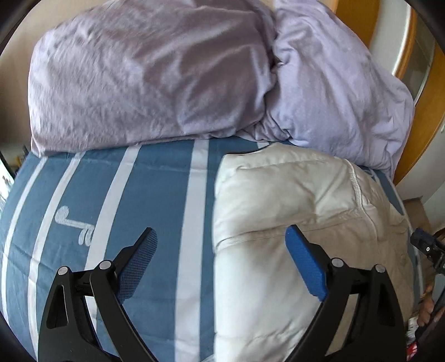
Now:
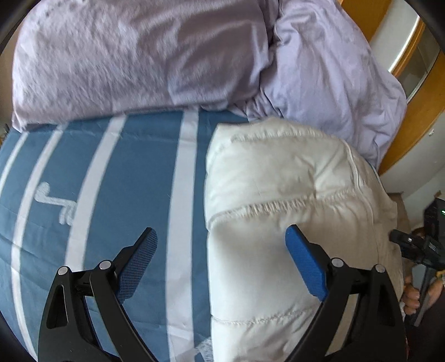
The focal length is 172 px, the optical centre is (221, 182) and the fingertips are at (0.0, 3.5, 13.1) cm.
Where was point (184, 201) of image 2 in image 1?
[195, 226]
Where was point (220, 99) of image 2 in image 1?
[228, 126]
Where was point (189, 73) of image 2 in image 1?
[195, 104]
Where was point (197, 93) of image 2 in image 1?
[205, 122]
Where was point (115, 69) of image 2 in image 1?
[126, 102]
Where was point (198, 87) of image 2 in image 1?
[206, 116]
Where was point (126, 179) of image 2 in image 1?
[141, 206]
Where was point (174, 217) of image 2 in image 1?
[185, 242]
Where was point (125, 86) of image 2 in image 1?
[137, 118]
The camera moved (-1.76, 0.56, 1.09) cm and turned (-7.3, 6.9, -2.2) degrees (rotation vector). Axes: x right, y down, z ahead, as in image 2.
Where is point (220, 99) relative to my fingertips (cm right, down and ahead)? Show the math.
In image 1: (228, 126)
Lens distortion: small
Corrected for the turn = (228, 126) rotated by (7.3, -6.9, 2.2) degrees = (210, 100)
Shift in x = 210 − 220 = -10 px
Pixels from centre = 210 − 221 = -11 px
Depth = (focal length × move right − pixels from centre × move ahead) ÷ shift = (172 × (-1.76) − (-11) × 1.09) ÷ (-10) = (-302.72 − (-11.99)) ÷ (-10) = -290.73 ÷ (-10) = 29.1 cm
Right of the camera ≈ -0.2 cm
Down from the camera ≈ -15.4 cm
Offset = (right, down, depth) − fingertips = (-0.2, -15.4, 29.1) − (0.0, 3.5, 13.1) = (-0.2, -18.9, 16.0) cm
Between the fingers? no
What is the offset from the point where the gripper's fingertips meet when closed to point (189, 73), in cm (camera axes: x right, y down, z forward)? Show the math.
In image 1: (195, 104)
Lens distortion: too large to triangulate
Estimated depth ≈ 22.9 cm
Right of the camera ≈ -5.1 cm
Down from the camera ≈ -17.2 cm
Offset = (right, down, depth) − fingertips = (-5.1, -17.2, 22.9) − (0.0, 3.5, 13.1) = (-5.1, -20.7, 9.8) cm
Between the fingers? no
